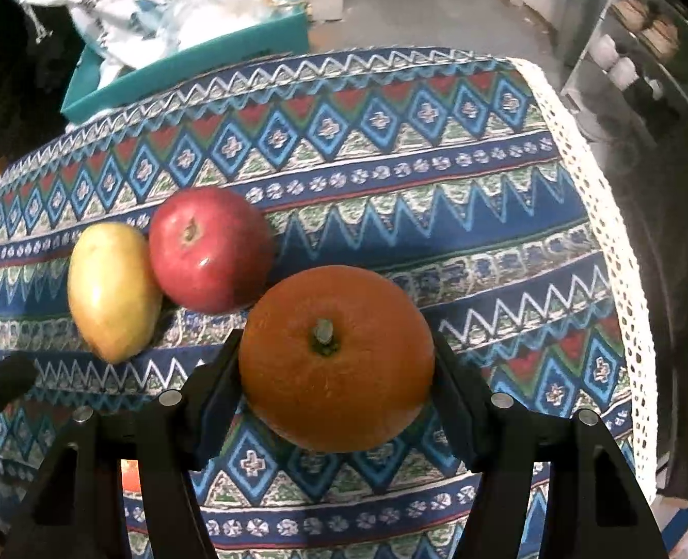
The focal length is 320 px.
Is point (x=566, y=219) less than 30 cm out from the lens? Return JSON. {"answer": true}
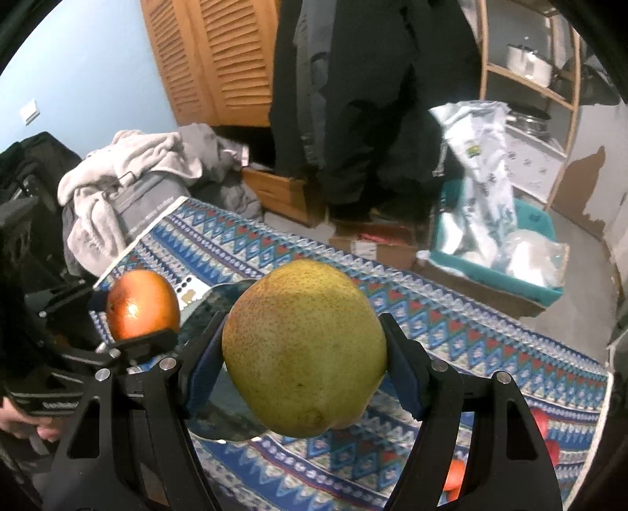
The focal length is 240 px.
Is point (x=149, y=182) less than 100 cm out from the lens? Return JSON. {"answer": true}
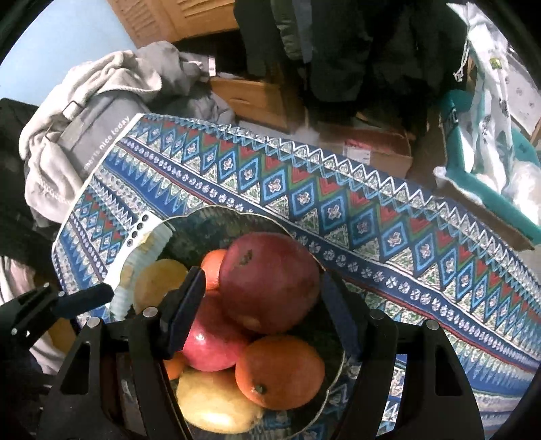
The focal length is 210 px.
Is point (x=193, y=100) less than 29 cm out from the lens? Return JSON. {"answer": false}
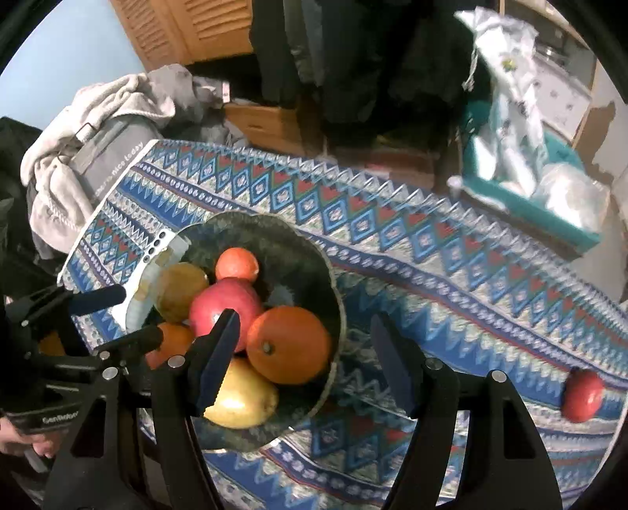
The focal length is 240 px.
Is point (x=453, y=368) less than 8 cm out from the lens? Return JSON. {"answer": false}
